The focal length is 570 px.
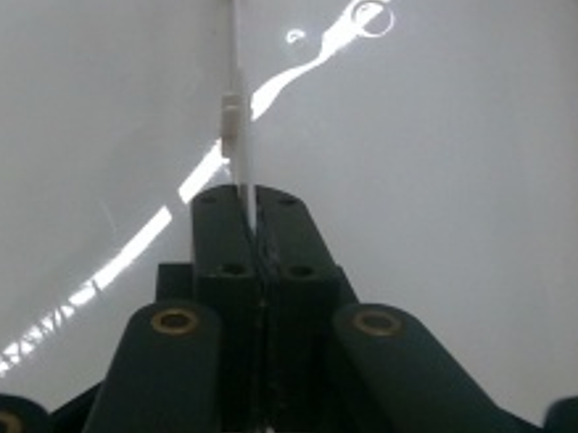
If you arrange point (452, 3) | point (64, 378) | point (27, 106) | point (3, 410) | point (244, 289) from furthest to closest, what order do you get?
point (452, 3) → point (27, 106) → point (64, 378) → point (244, 289) → point (3, 410)

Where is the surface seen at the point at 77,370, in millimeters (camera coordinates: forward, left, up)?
(159, 62, -45)

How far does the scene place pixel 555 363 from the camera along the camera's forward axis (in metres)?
0.172

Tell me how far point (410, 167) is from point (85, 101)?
105 mm

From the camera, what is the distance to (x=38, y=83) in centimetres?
18.1

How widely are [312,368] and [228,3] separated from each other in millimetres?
142

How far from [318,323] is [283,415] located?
16 millimetres

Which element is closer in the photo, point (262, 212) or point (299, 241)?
point (299, 241)

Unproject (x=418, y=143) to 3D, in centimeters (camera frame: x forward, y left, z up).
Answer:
(18.6, -3.9, 2.2)

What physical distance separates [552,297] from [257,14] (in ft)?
0.414

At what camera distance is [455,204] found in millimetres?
182

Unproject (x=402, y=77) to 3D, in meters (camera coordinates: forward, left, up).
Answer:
(0.192, -0.035, 0.044)

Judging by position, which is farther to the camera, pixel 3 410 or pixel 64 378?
pixel 64 378

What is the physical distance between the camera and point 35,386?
15.7cm

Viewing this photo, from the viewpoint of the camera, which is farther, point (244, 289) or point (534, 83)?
point (534, 83)

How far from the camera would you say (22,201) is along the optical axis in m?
0.171

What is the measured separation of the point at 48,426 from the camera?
0.196ft

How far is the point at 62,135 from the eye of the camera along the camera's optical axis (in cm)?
17.7

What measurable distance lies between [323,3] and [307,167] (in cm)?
5.8

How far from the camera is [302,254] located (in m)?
0.097

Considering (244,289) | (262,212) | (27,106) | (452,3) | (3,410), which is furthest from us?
(452,3)

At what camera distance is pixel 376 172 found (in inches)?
7.17

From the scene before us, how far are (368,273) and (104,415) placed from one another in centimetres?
12.1
